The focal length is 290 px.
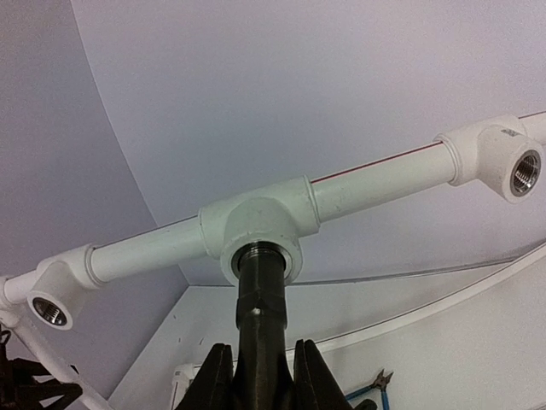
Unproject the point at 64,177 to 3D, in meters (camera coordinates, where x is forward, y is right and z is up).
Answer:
(0.521, -0.431, 0.060)

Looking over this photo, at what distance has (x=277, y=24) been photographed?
1.466 ft

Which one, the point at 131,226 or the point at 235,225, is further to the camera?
the point at 131,226

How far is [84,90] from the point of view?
1.894 ft

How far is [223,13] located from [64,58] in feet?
1.30

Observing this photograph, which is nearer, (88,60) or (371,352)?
(371,352)

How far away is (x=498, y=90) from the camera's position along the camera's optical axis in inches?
14.76

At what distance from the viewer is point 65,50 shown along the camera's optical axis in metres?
0.52

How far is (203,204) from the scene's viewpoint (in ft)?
2.24

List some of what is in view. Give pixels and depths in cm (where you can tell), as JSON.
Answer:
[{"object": "tee fitting", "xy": [260, 222], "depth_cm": 12.9}, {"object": "dark water faucet", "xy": [258, 307]}]

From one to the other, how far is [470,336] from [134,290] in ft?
2.40

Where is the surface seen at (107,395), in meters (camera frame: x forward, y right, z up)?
(0.503, -0.362, -0.431)

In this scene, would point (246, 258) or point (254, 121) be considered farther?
point (254, 121)

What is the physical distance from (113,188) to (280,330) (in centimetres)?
67.7

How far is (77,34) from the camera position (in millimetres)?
541

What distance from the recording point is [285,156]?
56.5 centimetres

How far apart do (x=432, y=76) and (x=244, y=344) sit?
507mm

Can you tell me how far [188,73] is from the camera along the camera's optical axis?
1.760ft
